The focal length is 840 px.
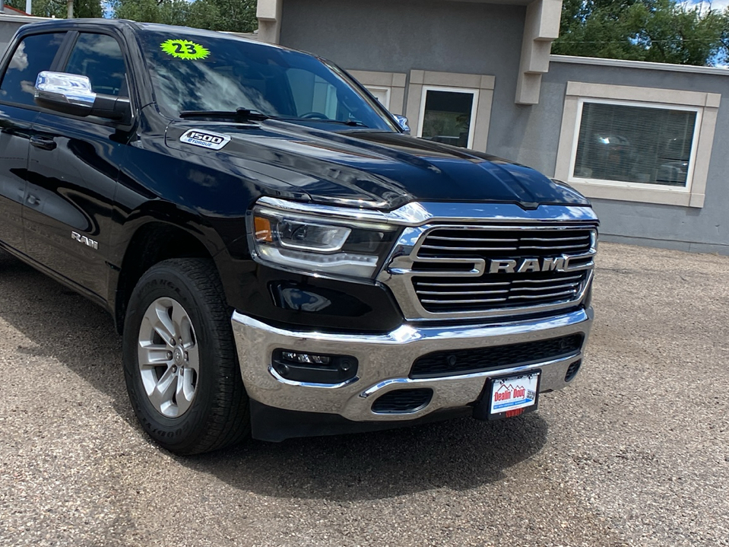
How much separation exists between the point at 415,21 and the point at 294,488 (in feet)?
34.9

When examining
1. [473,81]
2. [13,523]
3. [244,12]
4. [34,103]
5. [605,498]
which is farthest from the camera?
[244,12]

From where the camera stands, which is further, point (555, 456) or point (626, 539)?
point (555, 456)

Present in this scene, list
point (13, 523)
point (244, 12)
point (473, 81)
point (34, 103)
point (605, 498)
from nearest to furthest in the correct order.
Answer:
1. point (13, 523)
2. point (605, 498)
3. point (34, 103)
4. point (473, 81)
5. point (244, 12)

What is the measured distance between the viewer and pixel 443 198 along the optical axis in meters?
3.18

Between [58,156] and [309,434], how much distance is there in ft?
7.14

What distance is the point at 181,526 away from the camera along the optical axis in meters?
3.05

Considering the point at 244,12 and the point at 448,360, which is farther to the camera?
the point at 244,12

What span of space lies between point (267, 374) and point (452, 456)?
4.21 feet

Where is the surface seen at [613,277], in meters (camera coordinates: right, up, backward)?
(2.84, -0.04, -9.92)

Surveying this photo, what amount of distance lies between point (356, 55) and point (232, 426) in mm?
10498

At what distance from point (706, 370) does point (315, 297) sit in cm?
409

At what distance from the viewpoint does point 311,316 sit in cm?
302

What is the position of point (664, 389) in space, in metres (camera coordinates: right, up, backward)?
(1.88, -0.73, -5.51)

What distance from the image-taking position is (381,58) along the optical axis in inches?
512

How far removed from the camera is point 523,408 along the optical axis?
11.7 ft

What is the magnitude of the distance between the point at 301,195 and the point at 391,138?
1262 mm

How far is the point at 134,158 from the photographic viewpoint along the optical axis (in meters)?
3.75

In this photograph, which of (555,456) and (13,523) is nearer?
(13,523)

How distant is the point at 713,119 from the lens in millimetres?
13104

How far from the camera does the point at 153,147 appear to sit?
370 cm

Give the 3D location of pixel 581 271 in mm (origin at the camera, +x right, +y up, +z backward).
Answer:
(940, 7, -3771)

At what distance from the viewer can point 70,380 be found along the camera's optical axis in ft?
14.5
